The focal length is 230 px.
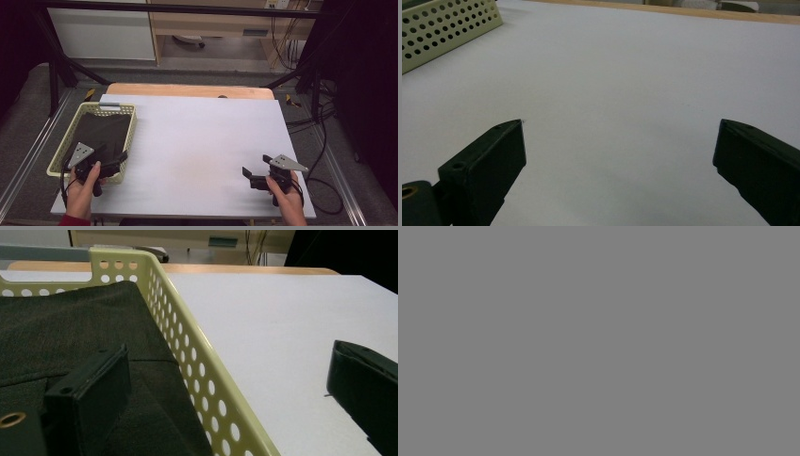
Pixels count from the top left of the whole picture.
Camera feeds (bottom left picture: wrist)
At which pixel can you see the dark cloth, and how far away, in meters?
(57, 334), 0.164 meters

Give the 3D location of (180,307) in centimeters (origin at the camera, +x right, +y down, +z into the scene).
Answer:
(-1.4, -2.8, 18.1)

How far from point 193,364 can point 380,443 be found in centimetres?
11.1

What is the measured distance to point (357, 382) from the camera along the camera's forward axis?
79 millimetres

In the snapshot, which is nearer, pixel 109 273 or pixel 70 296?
pixel 70 296

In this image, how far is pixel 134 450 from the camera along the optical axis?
10.3 centimetres

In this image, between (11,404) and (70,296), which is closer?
(11,404)

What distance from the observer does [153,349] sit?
0.594ft

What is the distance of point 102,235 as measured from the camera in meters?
1.282

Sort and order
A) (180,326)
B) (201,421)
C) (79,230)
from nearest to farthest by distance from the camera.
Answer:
(201,421), (180,326), (79,230)

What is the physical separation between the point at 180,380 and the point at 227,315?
196mm

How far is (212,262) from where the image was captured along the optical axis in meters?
2.230

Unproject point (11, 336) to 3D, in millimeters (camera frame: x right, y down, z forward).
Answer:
(-121, -5, 151)

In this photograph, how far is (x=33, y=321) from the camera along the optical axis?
0.169 metres

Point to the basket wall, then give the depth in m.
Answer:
(191, 355), 0.167 m

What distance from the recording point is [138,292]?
236 mm

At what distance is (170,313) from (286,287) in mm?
349

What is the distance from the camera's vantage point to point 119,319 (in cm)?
19.9

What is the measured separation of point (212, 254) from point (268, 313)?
2160mm
